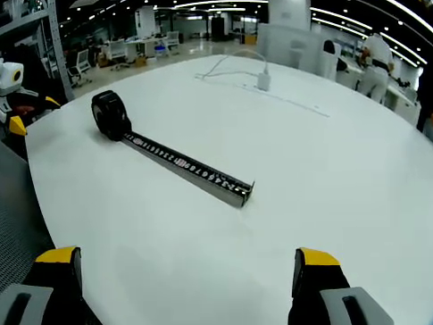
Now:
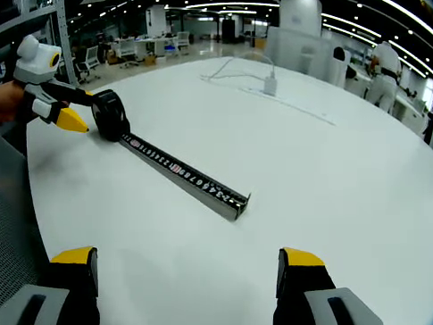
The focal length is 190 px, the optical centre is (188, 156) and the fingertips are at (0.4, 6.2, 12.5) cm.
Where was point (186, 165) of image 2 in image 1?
[190, 159]
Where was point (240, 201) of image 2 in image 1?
[245, 189]
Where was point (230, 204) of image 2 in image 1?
[236, 193]
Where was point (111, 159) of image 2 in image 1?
[114, 157]
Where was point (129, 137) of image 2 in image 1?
[132, 136]
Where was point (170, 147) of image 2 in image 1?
[172, 143]
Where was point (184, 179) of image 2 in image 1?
[190, 171]
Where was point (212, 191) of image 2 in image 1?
[217, 181]
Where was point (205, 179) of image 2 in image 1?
[210, 170]
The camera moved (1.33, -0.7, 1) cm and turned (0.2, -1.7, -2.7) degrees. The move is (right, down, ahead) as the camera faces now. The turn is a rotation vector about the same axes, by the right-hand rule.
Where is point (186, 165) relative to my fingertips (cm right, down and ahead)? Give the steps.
Same point in image 1: (190, 159)
Lens distortion: small
Corrected for the turn = (190, 159) rotated by (-0.2, 1.7, 2.7) degrees = (195, 160)
Shift in x = 195 − 186 = 9 px, too small to triangulate
Depth by eye ≈ 24.3 cm
Right of the camera = (x − centre x) × depth ÷ focal length = (186 − 188) × 24.3 ÷ 190 = -0.3 cm
Down from the camera = (y − centre y) × depth ÷ focal length = (165 − 156) × 24.3 ÷ 190 = 1.2 cm
From the fingertips = (right, down, depth) − fingertips = (-0.3, 1.2, 24.3) − (0.4, 6.2, 12.5) = (-0.7, -5.0, 11.8) cm
If I closed now, would that point be between the fingertips? no
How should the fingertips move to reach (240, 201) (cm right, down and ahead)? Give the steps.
Same point in image 1: (245, 189)
Lens distortion: small
Corrected for the turn = (245, 189) rotated by (-0.2, 1.7, 2.7) degrees = (250, 193)
Shift in x = 250 − 240 = 10 px
Pixels from centre = 250 − 188 = 62 px
Depth = (focal length × move right − pixels from centre × move ahead) ÷ shift = (190 × 1.33 − 62 × 1) ÷ 10 = (252.7 − 62) ÷ 10 = 190.7 ÷ 10 = 19.1 cm
Right of the camera ≈ 5.6 cm
Down from the camera ≈ 4.8 cm
From the fingertips = (right, down, depth) − fingertips = (5.6, 4.8, 19.1) − (0.4, 6.2, 12.5) = (5.2, -1.4, 6.6) cm
If I closed now, would that point be between the fingertips? no
